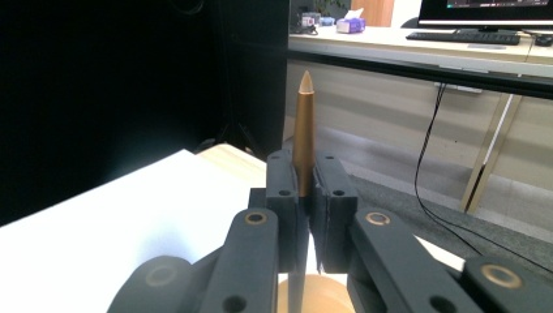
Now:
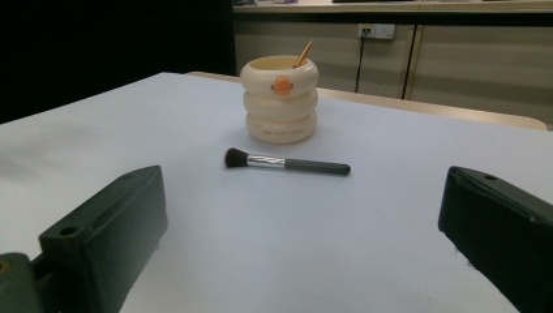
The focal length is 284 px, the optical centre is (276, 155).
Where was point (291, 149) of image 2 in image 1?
out of view
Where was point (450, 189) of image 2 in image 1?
on the gripper
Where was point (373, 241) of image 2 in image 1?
out of view
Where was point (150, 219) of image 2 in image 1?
on the gripper
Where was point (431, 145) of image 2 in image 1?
out of view
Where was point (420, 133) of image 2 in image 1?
out of view
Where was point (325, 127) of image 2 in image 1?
out of view
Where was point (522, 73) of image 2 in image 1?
out of view
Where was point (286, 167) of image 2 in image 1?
out of view
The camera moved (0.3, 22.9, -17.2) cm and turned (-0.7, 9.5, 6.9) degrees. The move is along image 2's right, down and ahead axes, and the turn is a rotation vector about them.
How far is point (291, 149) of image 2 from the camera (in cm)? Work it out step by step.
Same point in image 1: out of view, so can't triangulate
Depth by eye ≈ 37.5 cm
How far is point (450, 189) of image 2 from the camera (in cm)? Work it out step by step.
Same point in image 1: it moves with the camera, so can't triangulate
Depth by eye ≈ 8.1 cm
